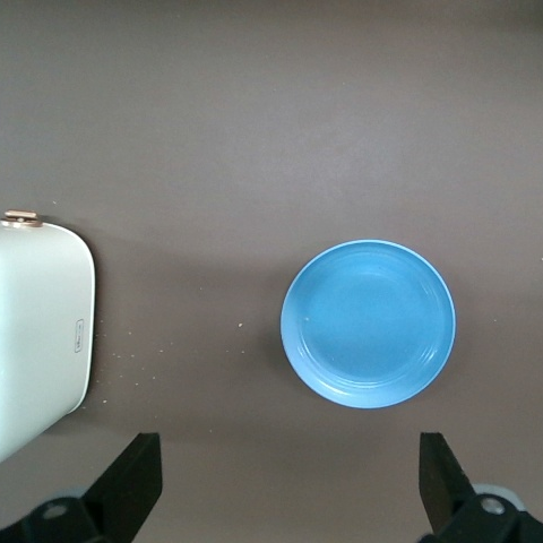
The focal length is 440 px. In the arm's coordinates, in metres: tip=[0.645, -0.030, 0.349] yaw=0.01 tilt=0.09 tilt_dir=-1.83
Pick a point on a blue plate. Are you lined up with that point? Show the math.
Blue plate: at (369, 319)
Spot straight below the gripper: (318, 276)
Error right in the image ≈ 0.059 m
Error up in the image ≈ -0.053 m
Image right, in the arm's axes = (cos(yaw), sin(yaw)) = (cos(0.01), sin(0.01)) = (1.000, 0.010)
Image up, in the arm's axes = (-sin(yaw), cos(yaw)) = (-0.010, 1.000)
Move = error right × image right + error up × image up = 0.059 × (1.000, 0.010) + (-0.053) × (-0.010, 1.000) = (0.060, -0.052) m
Goal = tip + move = (0.645, -0.030) + (0.060, -0.052) = (0.705, -0.082) m
Distance to move = √(0.060² + (-0.052)²) = 0.079 m
Lined up (within 0.02 m)? 0.079 ≥ 0.02, so no
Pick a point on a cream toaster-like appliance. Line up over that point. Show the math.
Cream toaster-like appliance: at (23, 268)
Spot straight below the gripper: (318, 276)
Error right in the image ≈ -0.262 m
Error up in the image ≈ 0.033 m
Image right, in the arm's axes = (cos(yaw), sin(yaw)) = (cos(0.01), sin(0.01)) = (1.000, 0.010)
Image up, in the arm's axes = (-sin(yaw), cos(yaw)) = (-0.010, 1.000)
Move = error right × image right + error up × image up = -0.262 × (1.000, 0.010) + 0.033 × (-0.010, 1.000) = (-0.262, 0.030) m
Goal = tip + move = (0.645, -0.030) + (-0.262, 0.030) = (0.383, 0.000) m
Distance to move = √((-0.262)² + 0.030²) = 0.264 m
Lined up already (within 0.02 m)? 0.264 ≥ 0.02, so no
